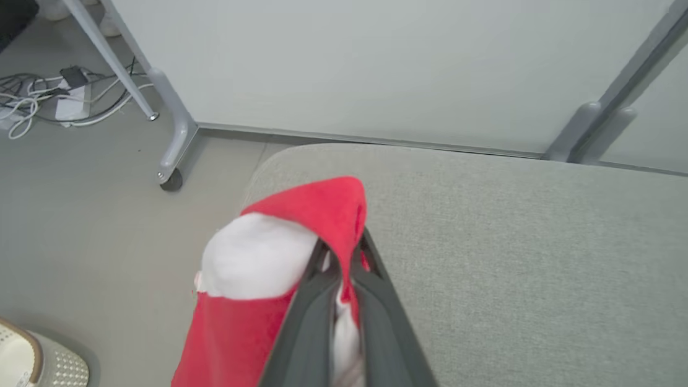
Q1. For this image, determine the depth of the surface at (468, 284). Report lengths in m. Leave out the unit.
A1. 0.270

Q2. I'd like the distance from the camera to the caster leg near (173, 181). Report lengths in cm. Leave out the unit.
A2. 79.4

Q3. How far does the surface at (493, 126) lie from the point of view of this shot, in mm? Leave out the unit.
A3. 670

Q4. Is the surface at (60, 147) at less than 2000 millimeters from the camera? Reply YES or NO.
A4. YES

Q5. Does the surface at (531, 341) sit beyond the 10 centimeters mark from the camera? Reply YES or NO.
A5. YES

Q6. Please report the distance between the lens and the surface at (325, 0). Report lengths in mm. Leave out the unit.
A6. 520

